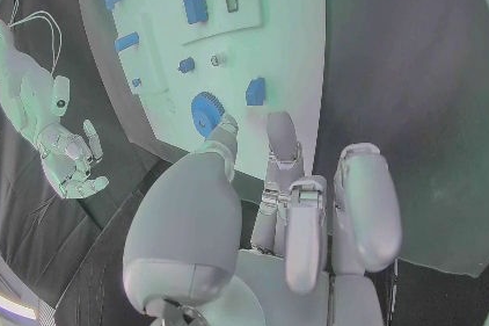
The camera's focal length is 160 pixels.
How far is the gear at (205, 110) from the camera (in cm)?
21.0
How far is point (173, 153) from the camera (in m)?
0.383
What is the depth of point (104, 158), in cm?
81.7
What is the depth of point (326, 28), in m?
0.094
